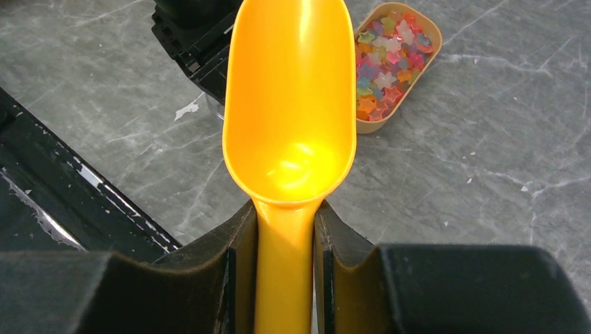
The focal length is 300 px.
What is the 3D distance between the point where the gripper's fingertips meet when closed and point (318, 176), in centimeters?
2.0

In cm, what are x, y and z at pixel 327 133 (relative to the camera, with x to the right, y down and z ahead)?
(1.3, -1.6, 14.7)

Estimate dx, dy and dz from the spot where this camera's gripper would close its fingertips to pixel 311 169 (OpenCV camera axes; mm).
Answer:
(11, -17, 0)

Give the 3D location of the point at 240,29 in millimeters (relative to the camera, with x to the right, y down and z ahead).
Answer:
(-28, -64, 141)

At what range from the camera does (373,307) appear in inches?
1.55

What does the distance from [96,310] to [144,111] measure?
15.40 inches

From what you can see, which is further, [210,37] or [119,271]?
[210,37]

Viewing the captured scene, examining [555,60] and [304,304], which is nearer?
[304,304]

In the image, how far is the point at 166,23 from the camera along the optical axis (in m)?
0.270

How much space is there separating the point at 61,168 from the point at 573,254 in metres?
0.621

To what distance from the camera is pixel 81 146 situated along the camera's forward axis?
35.4cm

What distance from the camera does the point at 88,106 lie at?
14.53 inches

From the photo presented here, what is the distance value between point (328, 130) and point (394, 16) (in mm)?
346

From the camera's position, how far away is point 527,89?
0.435m

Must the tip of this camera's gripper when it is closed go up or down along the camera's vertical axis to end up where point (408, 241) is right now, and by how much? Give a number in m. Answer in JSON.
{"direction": "down", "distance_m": 0.071}

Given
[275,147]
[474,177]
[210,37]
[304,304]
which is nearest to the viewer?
[304,304]

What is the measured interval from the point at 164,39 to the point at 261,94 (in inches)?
7.05

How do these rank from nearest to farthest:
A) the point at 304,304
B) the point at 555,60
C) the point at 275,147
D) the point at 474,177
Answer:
the point at 304,304 < the point at 275,147 < the point at 474,177 < the point at 555,60

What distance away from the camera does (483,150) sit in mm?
399

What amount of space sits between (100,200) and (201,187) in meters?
0.112

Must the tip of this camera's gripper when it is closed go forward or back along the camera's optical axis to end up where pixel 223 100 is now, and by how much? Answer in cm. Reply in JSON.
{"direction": "forward", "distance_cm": 17.3}

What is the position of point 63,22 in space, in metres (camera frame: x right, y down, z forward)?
(-0.318, -0.191, 0.400)

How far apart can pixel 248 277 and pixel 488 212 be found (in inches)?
14.64

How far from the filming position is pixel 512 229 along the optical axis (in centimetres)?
37.1

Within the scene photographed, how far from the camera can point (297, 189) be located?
0.472 ft

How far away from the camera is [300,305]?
121 millimetres
